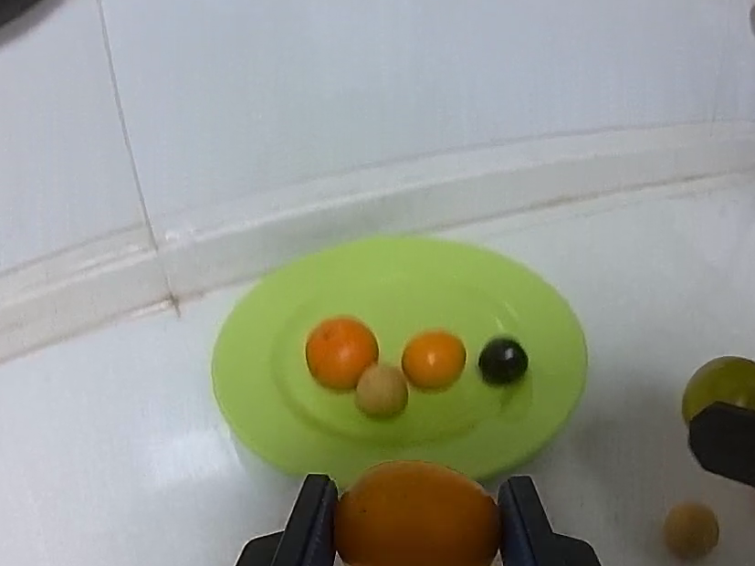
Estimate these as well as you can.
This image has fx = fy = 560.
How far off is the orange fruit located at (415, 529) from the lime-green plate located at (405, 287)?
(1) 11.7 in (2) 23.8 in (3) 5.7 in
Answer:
1
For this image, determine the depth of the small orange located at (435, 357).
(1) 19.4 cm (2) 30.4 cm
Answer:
2
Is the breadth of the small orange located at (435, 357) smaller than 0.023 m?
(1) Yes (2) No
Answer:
2
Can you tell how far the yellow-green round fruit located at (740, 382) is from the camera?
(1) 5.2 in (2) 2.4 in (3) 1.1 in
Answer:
1
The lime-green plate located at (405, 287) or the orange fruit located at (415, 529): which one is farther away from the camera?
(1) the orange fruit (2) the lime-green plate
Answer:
2
